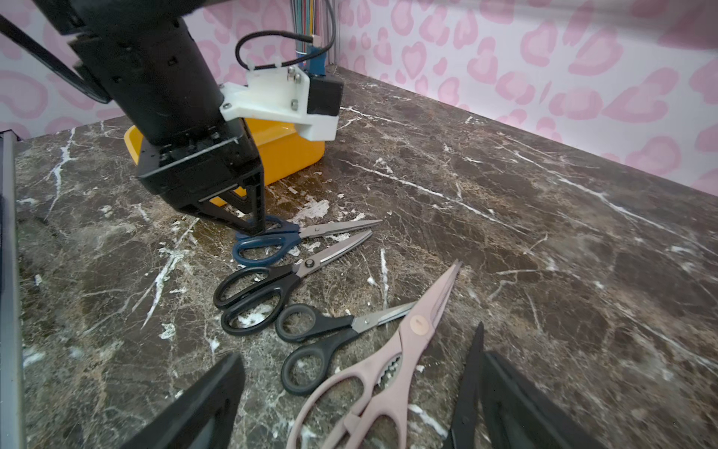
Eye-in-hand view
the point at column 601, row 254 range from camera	281 mm
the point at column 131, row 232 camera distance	291 mm
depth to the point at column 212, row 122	163 mm
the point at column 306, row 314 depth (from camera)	229 mm
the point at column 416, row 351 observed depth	202 mm
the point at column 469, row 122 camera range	509 mm
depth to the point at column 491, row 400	82 mm
